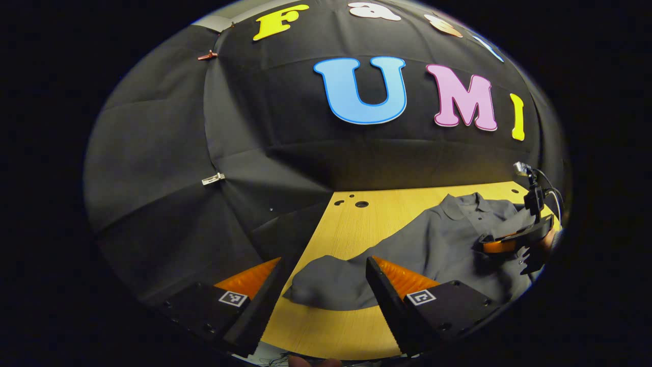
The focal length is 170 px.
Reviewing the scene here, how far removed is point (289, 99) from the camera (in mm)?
523

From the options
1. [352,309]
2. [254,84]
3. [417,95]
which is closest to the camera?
[352,309]

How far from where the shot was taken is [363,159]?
0.631 meters

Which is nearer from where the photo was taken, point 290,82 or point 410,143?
point 290,82

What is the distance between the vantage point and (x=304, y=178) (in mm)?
727

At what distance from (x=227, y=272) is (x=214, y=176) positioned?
451 mm

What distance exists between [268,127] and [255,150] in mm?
123

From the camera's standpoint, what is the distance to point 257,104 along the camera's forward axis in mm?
543

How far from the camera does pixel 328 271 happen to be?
32.4 centimetres

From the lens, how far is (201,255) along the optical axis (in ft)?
1.393

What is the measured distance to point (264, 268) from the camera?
0.118 metres

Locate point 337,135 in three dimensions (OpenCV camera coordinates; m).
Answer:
(0.048, -0.222, 0.584)

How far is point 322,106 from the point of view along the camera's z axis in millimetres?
525

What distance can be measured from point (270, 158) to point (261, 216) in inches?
11.60

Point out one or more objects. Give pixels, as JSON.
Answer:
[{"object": "cable", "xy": [553, 196]}]

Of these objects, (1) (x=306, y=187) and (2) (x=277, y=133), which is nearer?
(2) (x=277, y=133)

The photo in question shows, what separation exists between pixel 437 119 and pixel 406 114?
0.131 metres

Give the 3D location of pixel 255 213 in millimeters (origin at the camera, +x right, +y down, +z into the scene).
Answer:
(-304, 130, 657)
